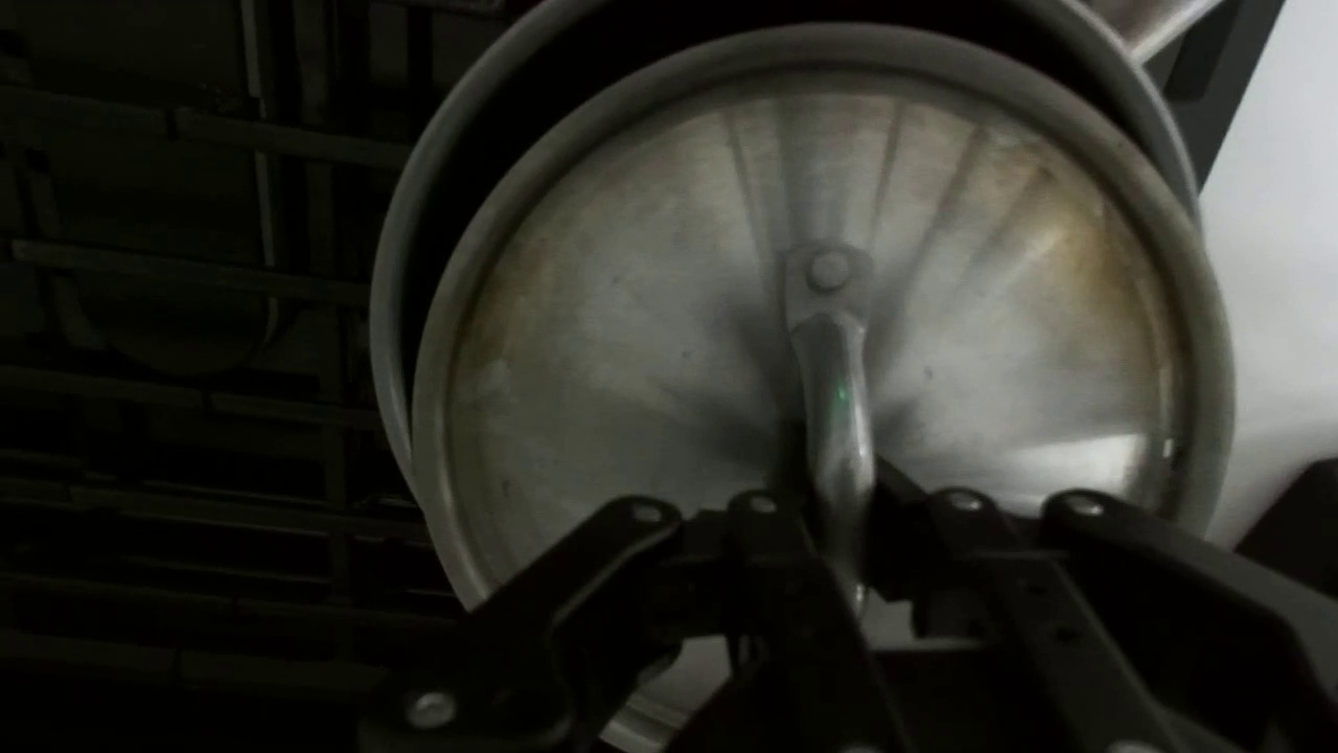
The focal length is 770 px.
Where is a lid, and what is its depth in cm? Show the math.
Location: (801, 137)
Edges: (422, 341), (1197, 243)
Span in the image = √((1197 - 422)² + (341 - 243)²) = 781 px
True span ≈ 16.9 cm
Depth = focal length · true span / span in the image = 770 · 16.9 / 781 = 16.7 cm
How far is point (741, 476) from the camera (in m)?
0.170
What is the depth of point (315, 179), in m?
0.272
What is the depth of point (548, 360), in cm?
17.9
